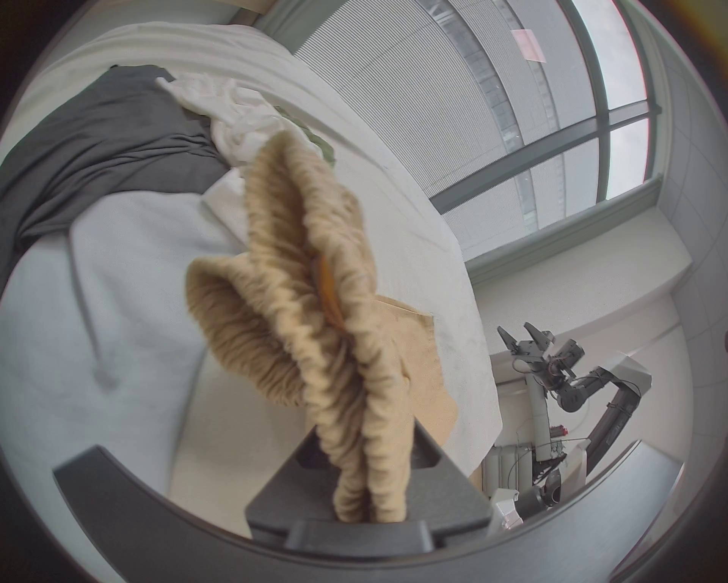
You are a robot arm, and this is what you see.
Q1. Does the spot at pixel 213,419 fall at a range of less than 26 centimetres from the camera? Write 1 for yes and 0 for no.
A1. 1

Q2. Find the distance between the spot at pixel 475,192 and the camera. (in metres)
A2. 1.201 metres, roughly.

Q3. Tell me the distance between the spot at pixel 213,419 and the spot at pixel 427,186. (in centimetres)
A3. The distance is about 159.5 centimetres.

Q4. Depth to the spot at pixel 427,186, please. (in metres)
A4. 1.311 metres.

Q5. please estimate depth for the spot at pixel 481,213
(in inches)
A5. That's 54.2 inches.

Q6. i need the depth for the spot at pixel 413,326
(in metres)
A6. About 0.359 metres.

